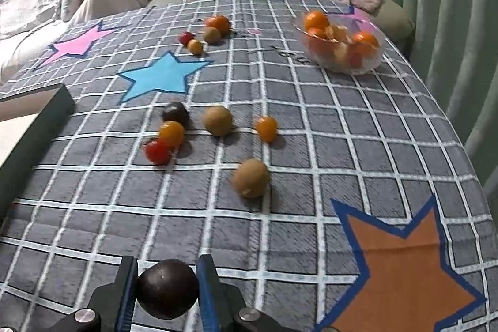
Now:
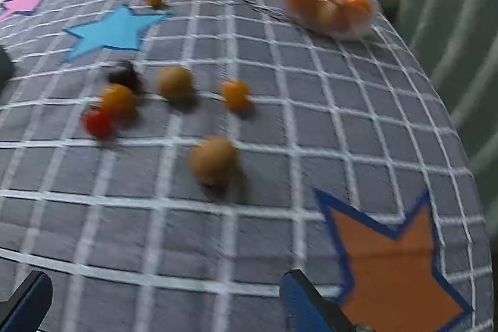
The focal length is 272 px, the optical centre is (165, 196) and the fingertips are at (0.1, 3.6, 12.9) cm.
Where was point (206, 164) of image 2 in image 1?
[245, 183]
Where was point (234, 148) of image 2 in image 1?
[267, 170]
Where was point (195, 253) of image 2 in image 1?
[238, 250]
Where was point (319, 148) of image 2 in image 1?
[336, 168]
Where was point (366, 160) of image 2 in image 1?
[377, 175]
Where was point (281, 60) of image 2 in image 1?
[304, 98]
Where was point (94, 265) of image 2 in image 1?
[155, 260]
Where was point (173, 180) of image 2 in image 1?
[219, 195]
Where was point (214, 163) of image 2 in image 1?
[252, 182]
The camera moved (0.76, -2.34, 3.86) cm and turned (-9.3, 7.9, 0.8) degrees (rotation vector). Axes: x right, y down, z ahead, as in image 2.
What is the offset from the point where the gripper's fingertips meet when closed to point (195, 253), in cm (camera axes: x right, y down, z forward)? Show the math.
Match in image 1: (238, 250)
Lens distortion: small
Without the rotation = (238, 250) rotated by (9.3, -7.9, -0.8) degrees = (198, 204)
Disparity in y = 204 - 253 = -49 px
Pixels from centre = 204 - 196 = 8 px
Depth = (focal length * move down - pixels from centre * move ahead) / disparity = (272 * (-2.34) - 8 * 3.86) / (-49) = (-636.48 - 30.88) / (-49) = -667.36 / (-49) = 13.6 cm
Right of the camera = (x - centre x) * depth / focal length = (195 - 165) * 13.6 / 272 = 1.5 cm
Down from the camera = (y - centre y) * depth / focal length = (253 - 196) * 13.6 / 272 = 2.8 cm
From the fingertips = (right, down, depth) - fingertips = (1.5, 2.8, 13.6) - (0.1, 3.6, 12.9) = (1.4, -0.8, 0.7) cm
Between the fingers? maybe
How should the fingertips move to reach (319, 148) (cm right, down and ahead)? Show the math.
Match in image 1: (336, 168)
Lens distortion: too large to triangulate
Depth: about 15.4 cm
Right of the camera: about 10.0 cm
Down from the camera: about -3.1 cm
From the fingertips = (right, down, depth) - fingertips = (10.0, -3.1, 15.4) - (0.1, 3.6, 12.9) = (9.9, -6.7, 2.5) cm
Between the fingers? no
